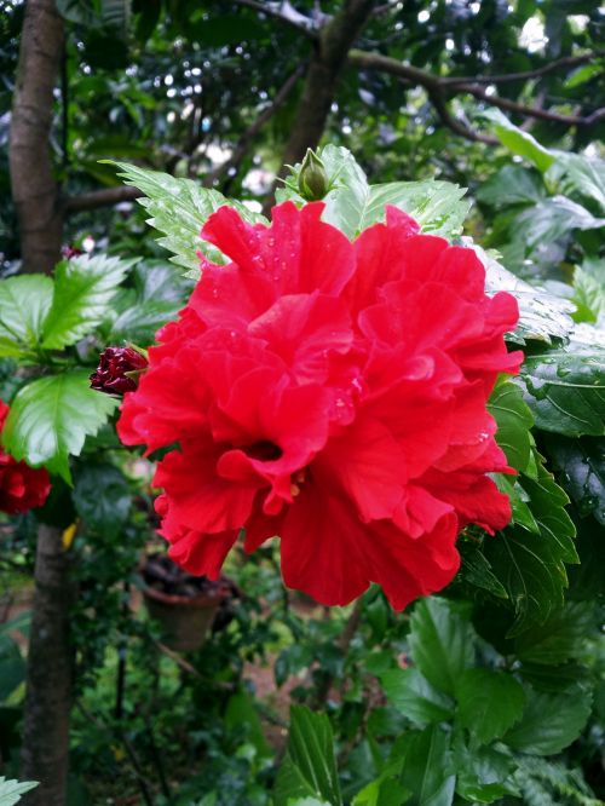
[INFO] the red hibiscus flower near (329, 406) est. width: 11 centimetres
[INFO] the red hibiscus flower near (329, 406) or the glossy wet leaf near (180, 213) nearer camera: the red hibiscus flower
